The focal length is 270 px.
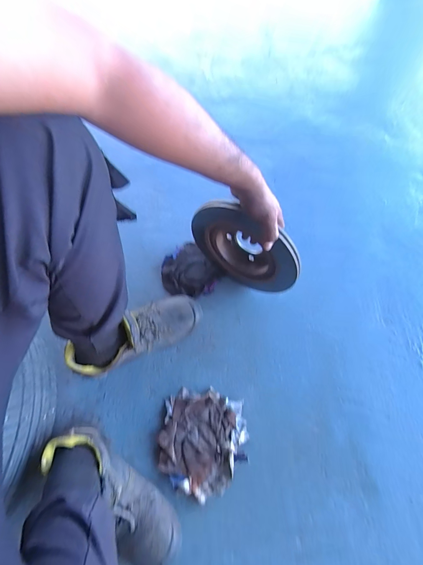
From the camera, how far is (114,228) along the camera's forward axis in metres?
0.37

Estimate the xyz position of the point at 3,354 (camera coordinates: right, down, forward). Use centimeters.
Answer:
(-22.7, 7.9, 29.5)

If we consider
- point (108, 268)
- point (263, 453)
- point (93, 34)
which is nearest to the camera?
point (93, 34)

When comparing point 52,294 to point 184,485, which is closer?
point 52,294

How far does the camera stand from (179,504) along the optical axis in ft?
1.63

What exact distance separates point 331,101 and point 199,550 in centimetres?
140.7

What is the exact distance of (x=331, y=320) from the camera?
0.66 m

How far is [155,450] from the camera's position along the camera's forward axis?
537 mm

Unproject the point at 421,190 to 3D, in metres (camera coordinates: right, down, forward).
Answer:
(0.668, -0.293, 0.855)

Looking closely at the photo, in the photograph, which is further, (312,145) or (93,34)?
(312,145)

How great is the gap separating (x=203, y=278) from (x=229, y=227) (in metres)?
0.18

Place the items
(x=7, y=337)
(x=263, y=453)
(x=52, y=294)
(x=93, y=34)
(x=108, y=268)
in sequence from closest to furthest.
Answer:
(x=93, y=34) < (x=7, y=337) < (x=52, y=294) < (x=108, y=268) < (x=263, y=453)

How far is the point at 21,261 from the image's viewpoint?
0.26 meters

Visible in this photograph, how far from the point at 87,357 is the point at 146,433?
205mm

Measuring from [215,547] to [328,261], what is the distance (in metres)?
0.68

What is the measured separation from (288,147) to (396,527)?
39.74 inches

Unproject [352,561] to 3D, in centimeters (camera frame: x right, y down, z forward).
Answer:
(25.7, 50.9, 49.1)

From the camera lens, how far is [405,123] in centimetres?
103.2

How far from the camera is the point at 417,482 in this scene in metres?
0.52

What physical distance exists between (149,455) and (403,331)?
0.65 meters

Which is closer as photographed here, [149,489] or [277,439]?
[149,489]

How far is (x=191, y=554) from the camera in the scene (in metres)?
0.49

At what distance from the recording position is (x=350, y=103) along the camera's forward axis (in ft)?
3.37
